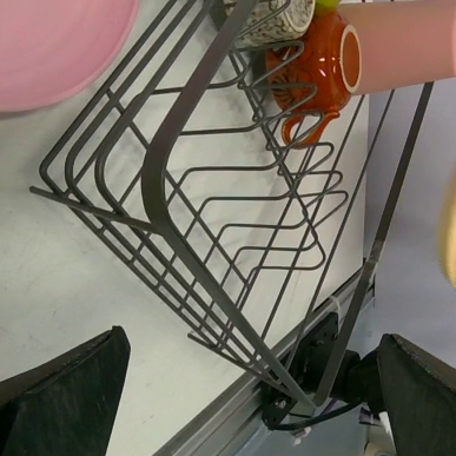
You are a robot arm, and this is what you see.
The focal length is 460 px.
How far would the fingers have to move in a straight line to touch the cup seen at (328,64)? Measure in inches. 11 inches
